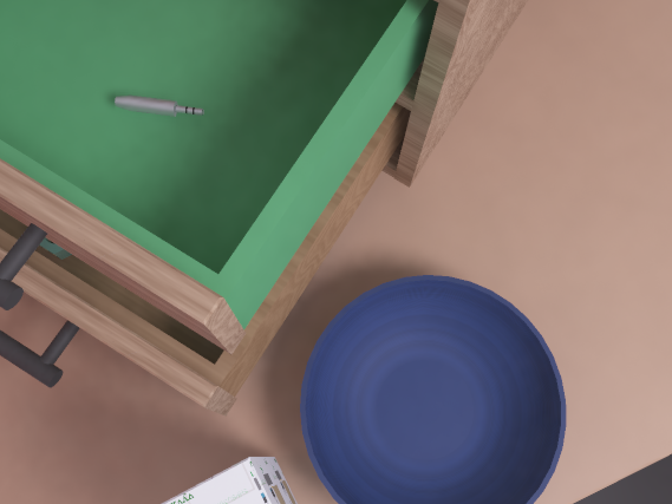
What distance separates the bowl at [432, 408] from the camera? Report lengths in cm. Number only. 45.3
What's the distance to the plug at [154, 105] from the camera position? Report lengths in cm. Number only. 37.4
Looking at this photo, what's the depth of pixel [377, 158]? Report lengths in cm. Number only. 43.9
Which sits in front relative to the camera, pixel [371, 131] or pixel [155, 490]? pixel [371, 131]
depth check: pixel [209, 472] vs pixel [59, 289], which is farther pixel [209, 472]
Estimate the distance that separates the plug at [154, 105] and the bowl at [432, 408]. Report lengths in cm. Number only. 23.8
